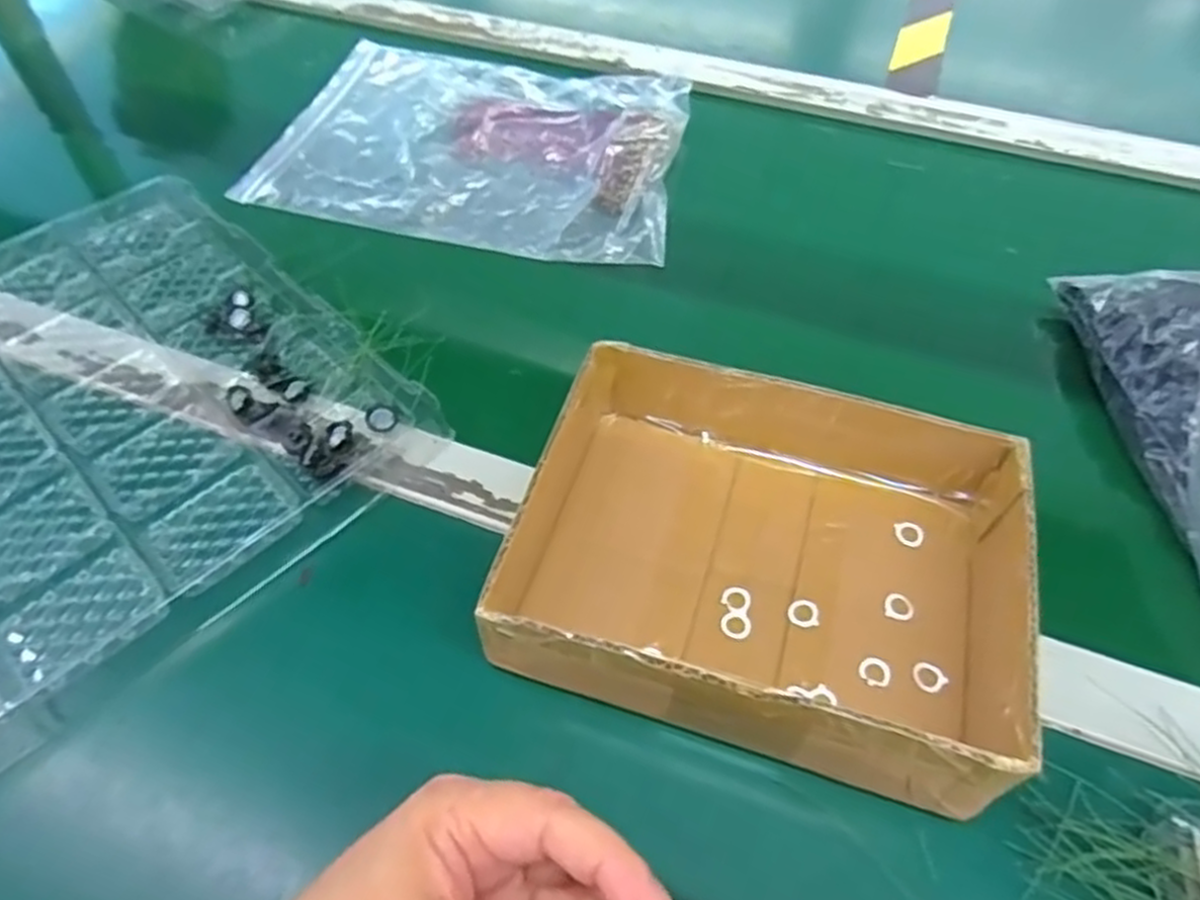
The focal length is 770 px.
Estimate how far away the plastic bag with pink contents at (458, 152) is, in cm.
57.4
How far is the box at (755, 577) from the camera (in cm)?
34.1
